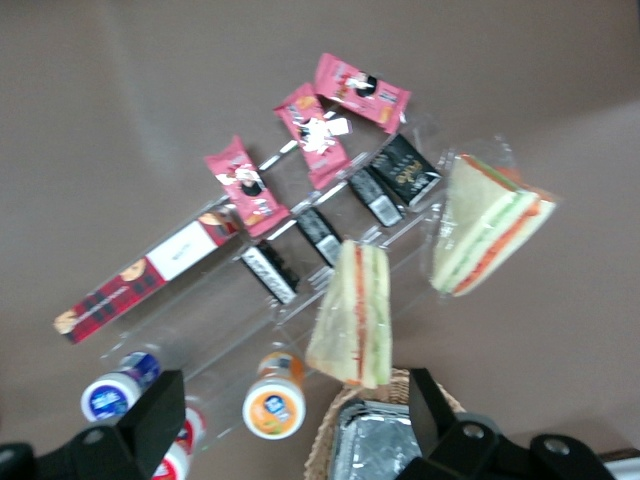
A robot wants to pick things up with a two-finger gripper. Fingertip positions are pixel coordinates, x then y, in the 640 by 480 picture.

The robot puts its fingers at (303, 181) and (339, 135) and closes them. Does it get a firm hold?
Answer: Yes

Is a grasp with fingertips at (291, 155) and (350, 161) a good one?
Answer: No

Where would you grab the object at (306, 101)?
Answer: [[297, 77], [341, 123]]

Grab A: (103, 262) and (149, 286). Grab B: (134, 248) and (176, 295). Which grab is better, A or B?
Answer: B

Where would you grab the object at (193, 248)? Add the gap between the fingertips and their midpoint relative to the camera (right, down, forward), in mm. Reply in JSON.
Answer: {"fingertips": [[136, 255], [166, 294]], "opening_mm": 62, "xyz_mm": [-220, 44, 488]}

